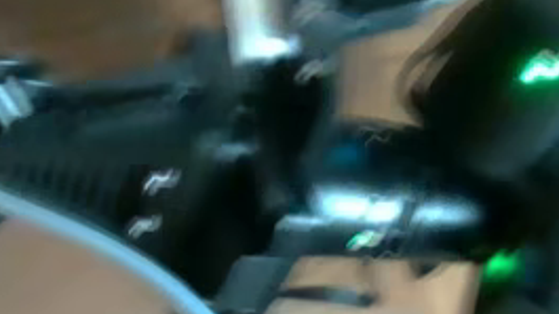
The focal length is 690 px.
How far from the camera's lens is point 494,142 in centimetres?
23.2

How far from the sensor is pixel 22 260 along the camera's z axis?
37.3 centimetres

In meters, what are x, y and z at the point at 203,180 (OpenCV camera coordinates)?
(-0.023, 0.007, 0.209)

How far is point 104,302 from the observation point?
0.423 meters

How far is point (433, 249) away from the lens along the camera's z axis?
0.873 feet

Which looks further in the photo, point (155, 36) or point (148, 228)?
point (155, 36)

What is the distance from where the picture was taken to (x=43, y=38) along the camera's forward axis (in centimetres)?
41.1

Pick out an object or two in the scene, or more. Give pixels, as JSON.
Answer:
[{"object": "white cable", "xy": [186, 306]}]

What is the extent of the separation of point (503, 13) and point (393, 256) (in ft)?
0.326

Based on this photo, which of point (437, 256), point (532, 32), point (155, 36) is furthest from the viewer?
point (155, 36)

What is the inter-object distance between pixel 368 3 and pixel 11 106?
11.1 centimetres

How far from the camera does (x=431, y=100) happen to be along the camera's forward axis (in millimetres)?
244

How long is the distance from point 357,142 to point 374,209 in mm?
25

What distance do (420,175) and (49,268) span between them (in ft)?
0.767

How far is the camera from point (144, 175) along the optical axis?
211mm

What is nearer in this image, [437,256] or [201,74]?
[201,74]

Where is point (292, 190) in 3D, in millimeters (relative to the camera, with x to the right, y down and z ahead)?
(4, 10, 208)

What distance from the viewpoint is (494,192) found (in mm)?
263
